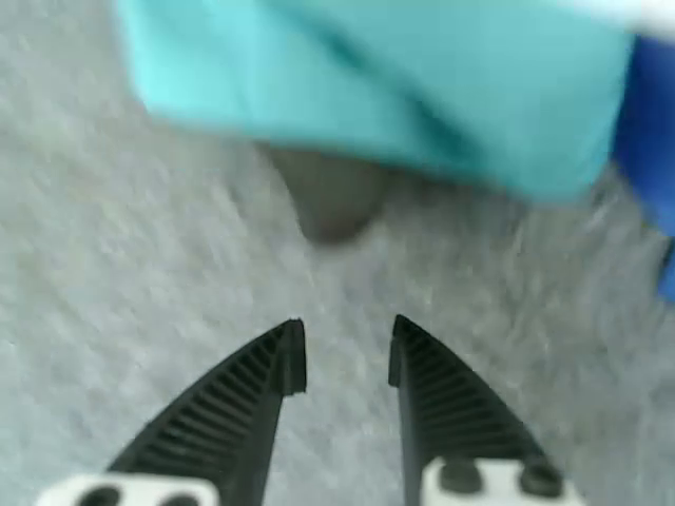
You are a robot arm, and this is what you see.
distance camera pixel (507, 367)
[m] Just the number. 0.180
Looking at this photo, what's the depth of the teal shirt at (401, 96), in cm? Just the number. 14.3
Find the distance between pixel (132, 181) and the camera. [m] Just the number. 0.175
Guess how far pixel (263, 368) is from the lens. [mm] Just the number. 110
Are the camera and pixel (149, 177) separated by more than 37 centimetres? no
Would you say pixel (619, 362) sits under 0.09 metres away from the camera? no
